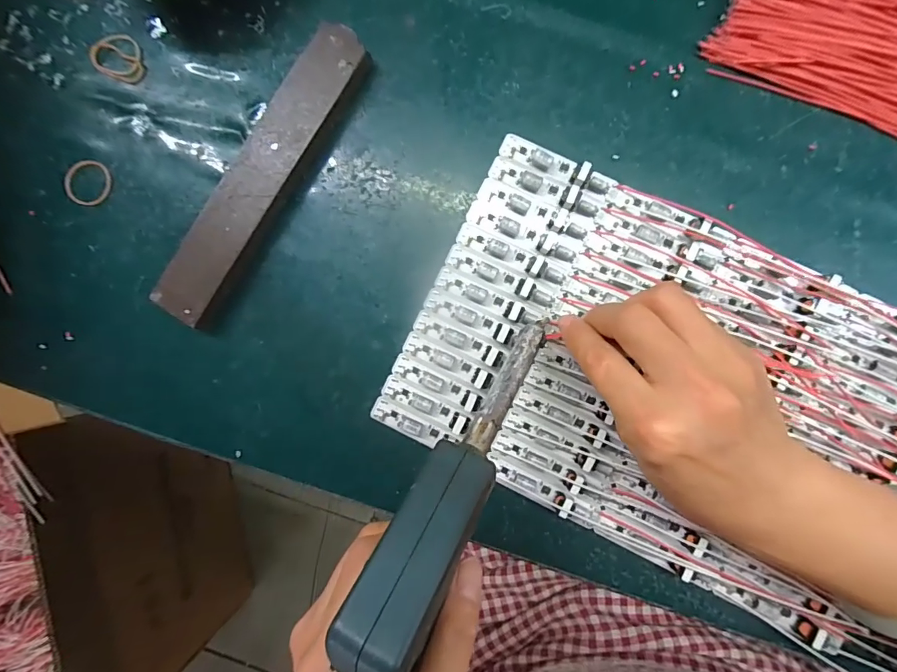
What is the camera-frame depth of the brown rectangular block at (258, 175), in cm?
26.8
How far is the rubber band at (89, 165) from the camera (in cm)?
27.9
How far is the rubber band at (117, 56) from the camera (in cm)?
28.1
